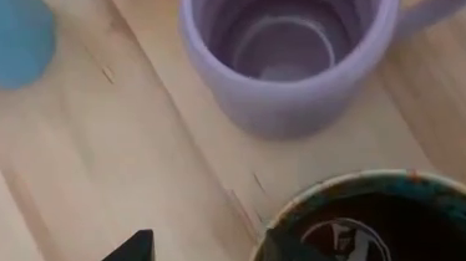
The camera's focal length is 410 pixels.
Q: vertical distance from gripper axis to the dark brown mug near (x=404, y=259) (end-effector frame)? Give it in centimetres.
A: down by 6.2 cm
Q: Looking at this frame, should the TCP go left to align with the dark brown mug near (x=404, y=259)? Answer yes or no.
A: no
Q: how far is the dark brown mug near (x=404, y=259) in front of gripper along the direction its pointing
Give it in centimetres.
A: 8.9 cm
